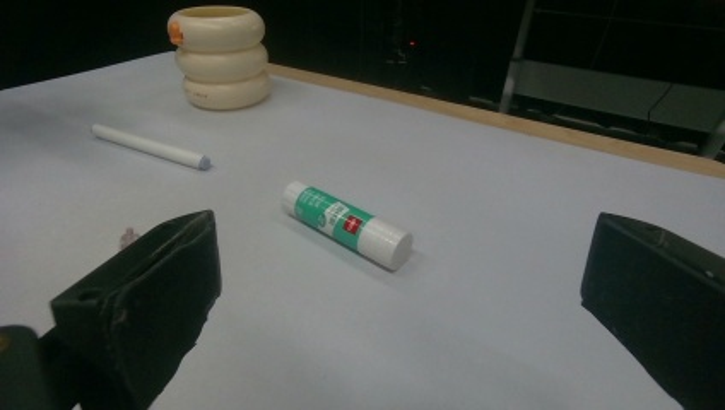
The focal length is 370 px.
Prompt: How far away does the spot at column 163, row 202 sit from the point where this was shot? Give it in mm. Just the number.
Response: 285

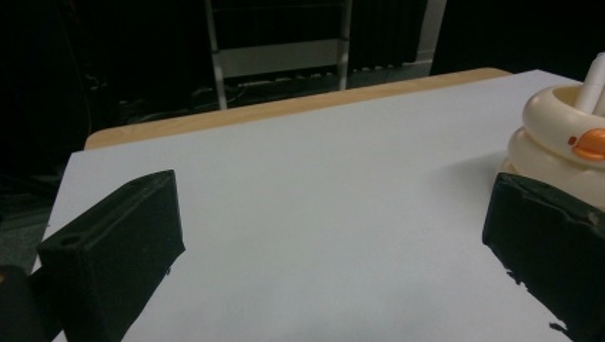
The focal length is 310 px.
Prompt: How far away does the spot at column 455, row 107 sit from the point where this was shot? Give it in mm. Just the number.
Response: 463

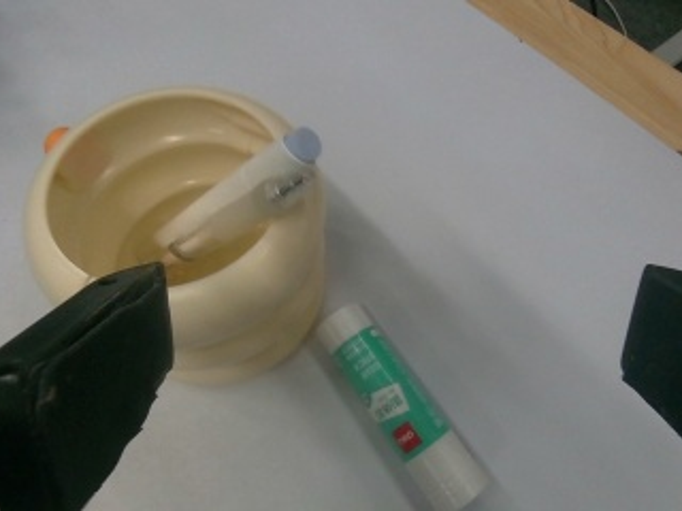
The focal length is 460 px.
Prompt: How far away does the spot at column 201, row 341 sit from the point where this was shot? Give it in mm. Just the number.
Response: 148

